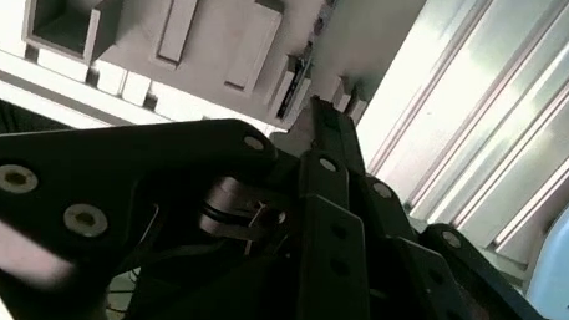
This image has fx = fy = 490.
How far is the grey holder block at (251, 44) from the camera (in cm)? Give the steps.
Actual size ≈ 1.8 cm
Edges: (240, 40), (269, 51)
Size in pixels = √((269 - 240)² + (51 - 40)²) = 31 px
Depth = focal length × actual size / size in pixels = 490 × 1.8 / 31 = 28.5 cm
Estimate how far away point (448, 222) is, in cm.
37.2
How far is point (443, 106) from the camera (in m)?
0.320
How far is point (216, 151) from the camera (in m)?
0.103
